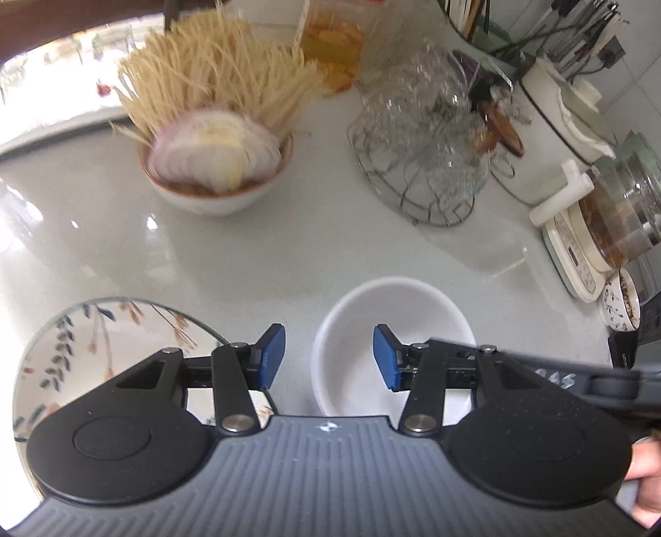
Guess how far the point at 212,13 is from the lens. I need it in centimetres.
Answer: 17.3 centimetres
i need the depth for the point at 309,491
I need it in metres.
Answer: 0.041 metres
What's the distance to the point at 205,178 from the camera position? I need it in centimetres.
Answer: 17.9 centimetres
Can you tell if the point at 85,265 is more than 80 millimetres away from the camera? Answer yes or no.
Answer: yes
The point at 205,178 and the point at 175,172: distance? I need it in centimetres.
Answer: 2.0 centimetres
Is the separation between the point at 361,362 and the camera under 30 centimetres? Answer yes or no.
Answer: yes
